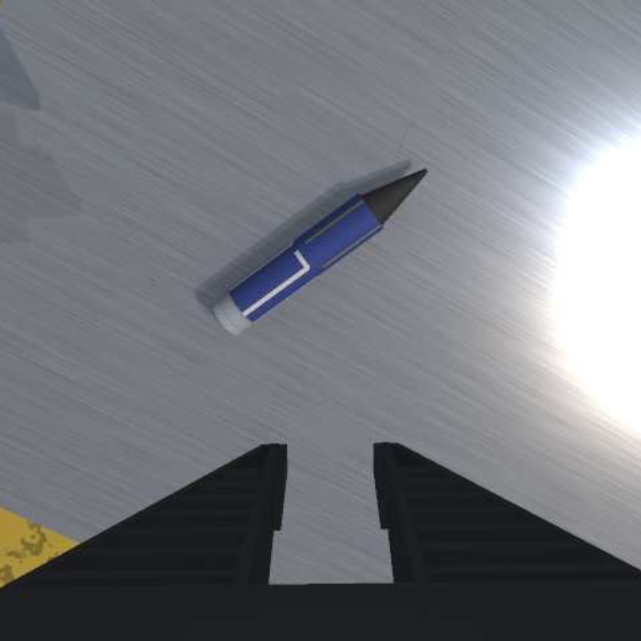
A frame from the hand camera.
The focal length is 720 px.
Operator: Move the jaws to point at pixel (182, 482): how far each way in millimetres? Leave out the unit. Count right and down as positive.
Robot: -69, 101
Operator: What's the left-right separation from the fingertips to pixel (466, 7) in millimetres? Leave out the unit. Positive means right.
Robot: 55
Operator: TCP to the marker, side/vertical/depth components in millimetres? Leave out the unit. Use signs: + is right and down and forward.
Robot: -7, -9, 162
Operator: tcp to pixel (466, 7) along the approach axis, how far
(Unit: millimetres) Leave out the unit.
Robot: 180
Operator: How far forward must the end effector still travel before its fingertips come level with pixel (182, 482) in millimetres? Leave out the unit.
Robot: 179
